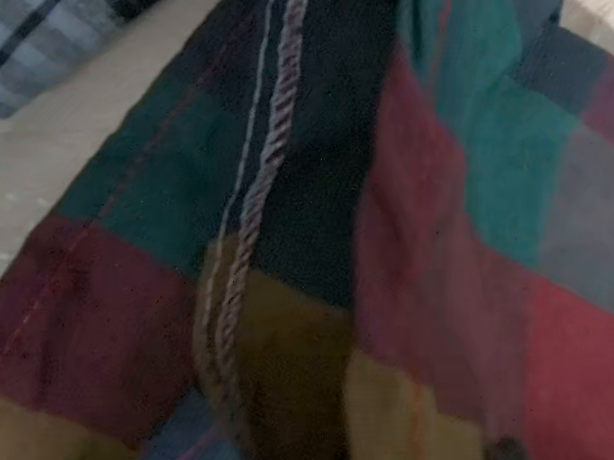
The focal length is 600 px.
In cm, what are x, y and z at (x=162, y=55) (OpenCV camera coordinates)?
(-3.2, -3.9, 14.6)

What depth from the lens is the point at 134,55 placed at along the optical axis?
0.145 meters

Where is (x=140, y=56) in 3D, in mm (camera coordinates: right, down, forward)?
(-37, -38, 145)

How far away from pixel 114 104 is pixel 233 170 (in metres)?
0.033

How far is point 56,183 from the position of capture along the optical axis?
0.146 meters

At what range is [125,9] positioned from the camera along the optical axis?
0.122 m

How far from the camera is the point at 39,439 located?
0.138 meters

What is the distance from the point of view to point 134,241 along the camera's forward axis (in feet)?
0.452

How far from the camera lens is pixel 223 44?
0.141 m

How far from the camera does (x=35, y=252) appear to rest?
0.470 feet

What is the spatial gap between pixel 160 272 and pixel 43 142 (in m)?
0.039

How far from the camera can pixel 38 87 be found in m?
0.124

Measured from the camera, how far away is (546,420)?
0.494ft

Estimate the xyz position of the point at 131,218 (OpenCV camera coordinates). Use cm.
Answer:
(-3.5, -0.4, 13.9)
